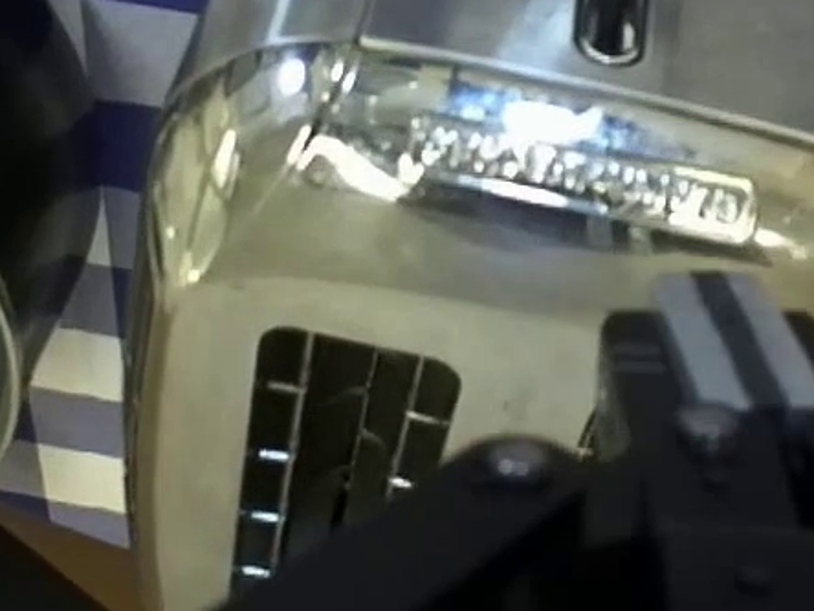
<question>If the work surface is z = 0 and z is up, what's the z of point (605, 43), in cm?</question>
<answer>16 cm</answer>
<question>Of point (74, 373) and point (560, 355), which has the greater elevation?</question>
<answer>Point (560, 355)</answer>
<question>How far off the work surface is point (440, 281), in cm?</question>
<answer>19 cm</answer>
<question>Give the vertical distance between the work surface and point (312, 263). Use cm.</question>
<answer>19 cm</answer>
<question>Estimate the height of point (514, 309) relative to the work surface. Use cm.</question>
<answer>19 cm</answer>
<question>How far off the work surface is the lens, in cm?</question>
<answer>35 cm</answer>
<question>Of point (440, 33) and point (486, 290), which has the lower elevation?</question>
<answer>Point (440, 33)</answer>
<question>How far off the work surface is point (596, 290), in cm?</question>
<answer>19 cm</answer>
